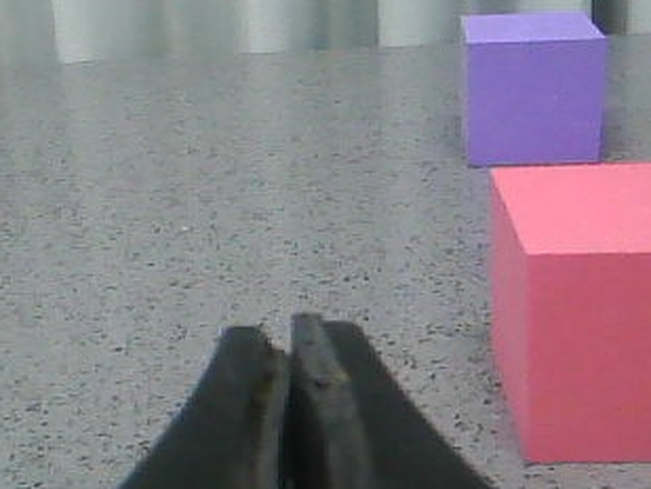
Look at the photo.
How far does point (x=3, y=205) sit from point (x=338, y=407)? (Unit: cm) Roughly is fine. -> 40
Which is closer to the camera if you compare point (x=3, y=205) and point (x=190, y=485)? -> point (x=190, y=485)
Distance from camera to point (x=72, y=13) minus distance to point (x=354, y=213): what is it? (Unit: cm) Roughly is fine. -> 27
